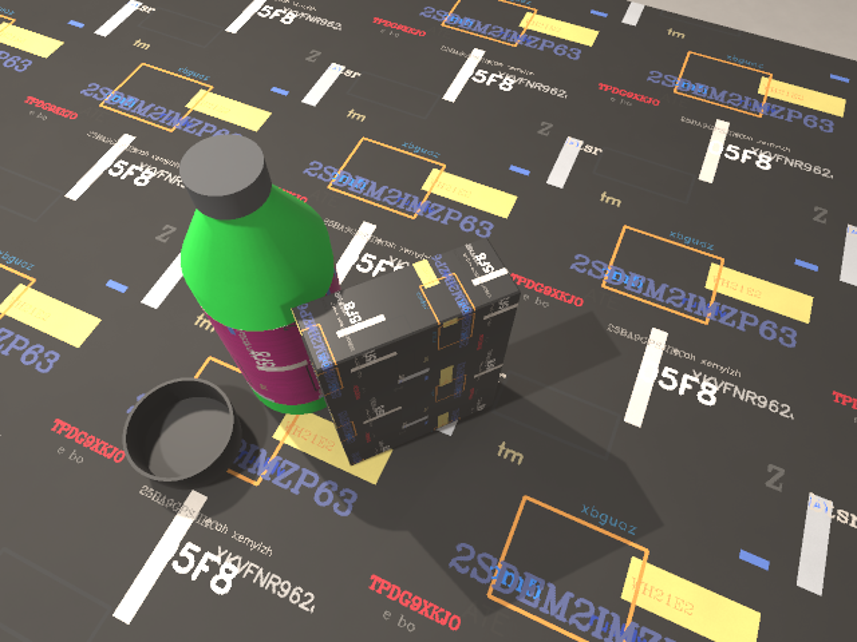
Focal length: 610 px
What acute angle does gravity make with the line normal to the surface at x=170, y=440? 0°
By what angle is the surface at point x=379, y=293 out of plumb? 90°
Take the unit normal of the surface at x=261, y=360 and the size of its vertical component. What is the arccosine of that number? 90°
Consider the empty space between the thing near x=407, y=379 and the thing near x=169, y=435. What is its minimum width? 1.9 in
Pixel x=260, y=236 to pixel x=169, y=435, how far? 6.4 in
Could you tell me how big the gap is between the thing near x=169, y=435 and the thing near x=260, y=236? 0.5 in
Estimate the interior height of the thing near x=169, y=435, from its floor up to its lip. 0.8 in
